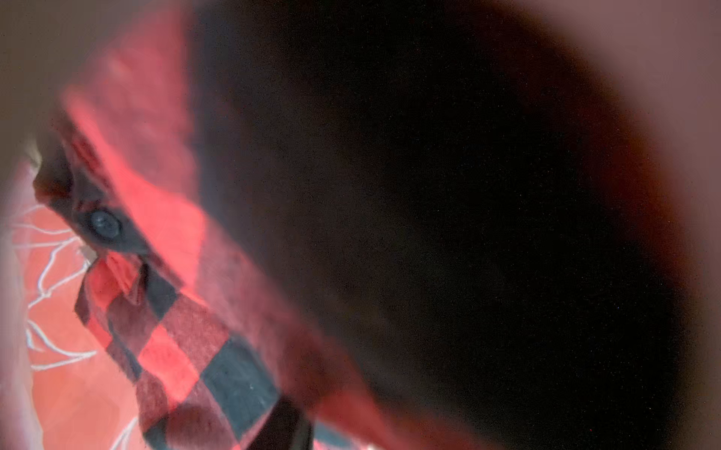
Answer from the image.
<question>Can you tell how far the point at column 399, row 374 is from the camera?</question>
<answer>The camera is 0.077 m from the point at column 399, row 374.</answer>
<question>Can you tell how far the point at column 204, row 356 is from the camera?</question>
<answer>The camera is 0.146 m from the point at column 204, row 356.</answer>
<question>Can you tell how far the point at column 158, row 396 is from the camera?</question>
<answer>The camera is 0.159 m from the point at column 158, row 396.</answer>
<question>Can you tell how far the point at column 107, row 209 is from the camera?</question>
<answer>The camera is 0.128 m from the point at column 107, row 209.</answer>
